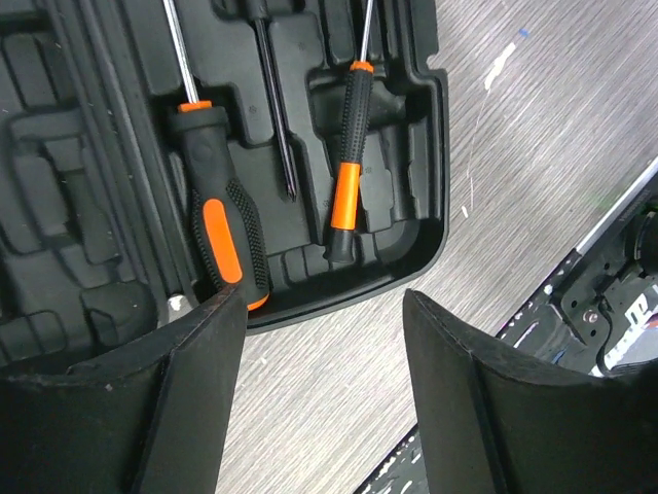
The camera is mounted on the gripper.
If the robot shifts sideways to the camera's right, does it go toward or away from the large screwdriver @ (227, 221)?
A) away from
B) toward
A
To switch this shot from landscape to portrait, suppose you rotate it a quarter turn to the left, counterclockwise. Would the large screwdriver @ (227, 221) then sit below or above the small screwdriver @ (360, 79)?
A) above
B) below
B
